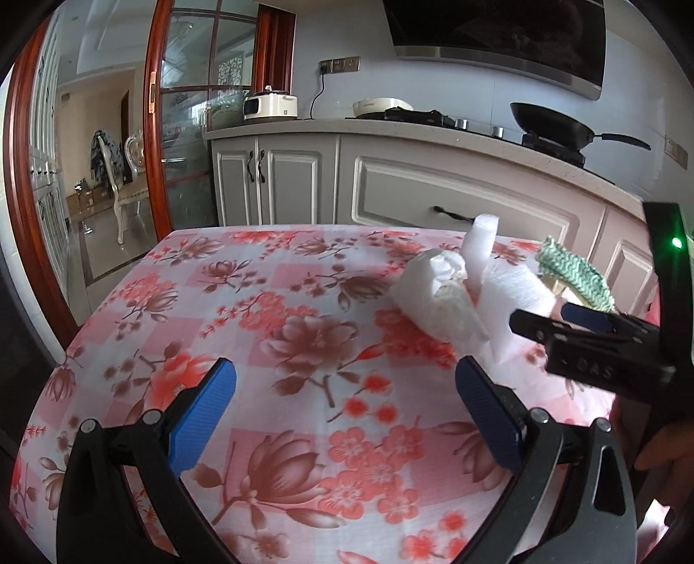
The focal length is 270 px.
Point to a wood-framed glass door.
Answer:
(191, 130)

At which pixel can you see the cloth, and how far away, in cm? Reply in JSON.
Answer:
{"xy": [260, 325], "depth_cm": 23.7}

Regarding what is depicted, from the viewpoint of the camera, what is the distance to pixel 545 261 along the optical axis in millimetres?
233

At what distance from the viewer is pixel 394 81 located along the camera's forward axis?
980mm

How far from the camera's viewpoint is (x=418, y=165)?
1.992 feet

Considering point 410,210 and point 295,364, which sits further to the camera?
point 410,210

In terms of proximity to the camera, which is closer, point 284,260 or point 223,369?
point 223,369

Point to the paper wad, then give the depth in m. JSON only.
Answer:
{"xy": [438, 295], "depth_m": 0.211}

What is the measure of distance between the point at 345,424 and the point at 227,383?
0.091m

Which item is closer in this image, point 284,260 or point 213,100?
point 284,260

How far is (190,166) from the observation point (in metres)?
1.186

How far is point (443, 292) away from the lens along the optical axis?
21.1 centimetres

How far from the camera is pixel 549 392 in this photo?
0.565 ft

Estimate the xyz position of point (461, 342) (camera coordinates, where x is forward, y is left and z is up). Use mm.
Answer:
(179, -85, -41)

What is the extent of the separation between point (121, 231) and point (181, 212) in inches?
52.24

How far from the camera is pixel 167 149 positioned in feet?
3.323

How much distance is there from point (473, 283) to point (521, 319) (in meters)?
0.134

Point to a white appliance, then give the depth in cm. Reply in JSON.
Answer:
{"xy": [269, 104], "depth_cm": 103.7}

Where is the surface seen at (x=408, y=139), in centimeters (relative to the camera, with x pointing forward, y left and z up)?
(58.8, -15.8, 36.5)

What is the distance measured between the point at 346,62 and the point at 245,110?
1.923ft

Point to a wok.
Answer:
[559, 126]

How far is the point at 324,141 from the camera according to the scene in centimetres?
72.6
